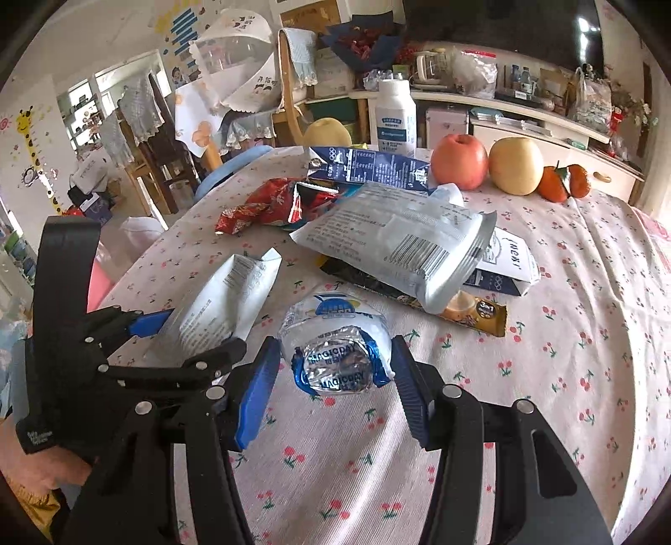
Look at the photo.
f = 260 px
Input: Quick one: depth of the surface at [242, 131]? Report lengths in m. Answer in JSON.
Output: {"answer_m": 1.295}
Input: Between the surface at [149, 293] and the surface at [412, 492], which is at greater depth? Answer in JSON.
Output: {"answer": "surface at [149, 293]"}
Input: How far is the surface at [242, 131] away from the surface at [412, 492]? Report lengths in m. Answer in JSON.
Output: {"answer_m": 1.669}
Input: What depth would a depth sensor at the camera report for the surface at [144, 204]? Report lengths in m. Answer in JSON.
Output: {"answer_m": 1.586}
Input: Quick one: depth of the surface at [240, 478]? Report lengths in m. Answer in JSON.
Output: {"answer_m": 0.116}
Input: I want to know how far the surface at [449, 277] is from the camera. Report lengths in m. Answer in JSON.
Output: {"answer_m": 0.147}
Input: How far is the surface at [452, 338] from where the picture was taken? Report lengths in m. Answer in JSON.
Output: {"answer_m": 0.164}
